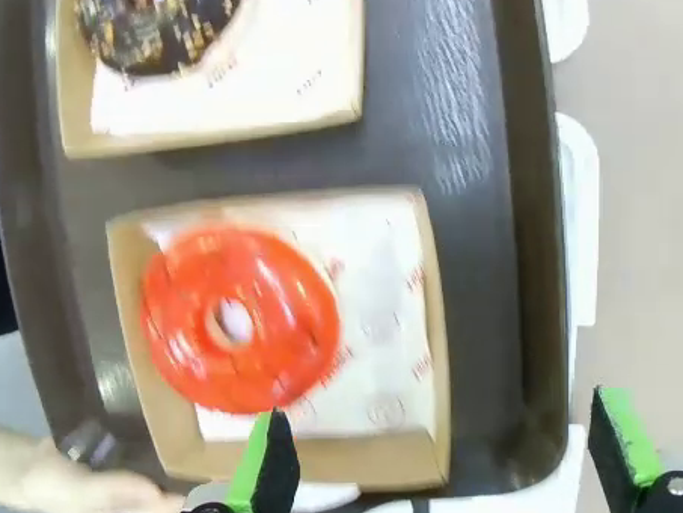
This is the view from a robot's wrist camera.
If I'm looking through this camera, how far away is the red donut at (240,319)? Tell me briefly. 225 millimetres.
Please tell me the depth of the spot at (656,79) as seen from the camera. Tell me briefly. About 401 millimetres.
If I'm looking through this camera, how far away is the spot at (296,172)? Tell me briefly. Close to 251 millimetres.
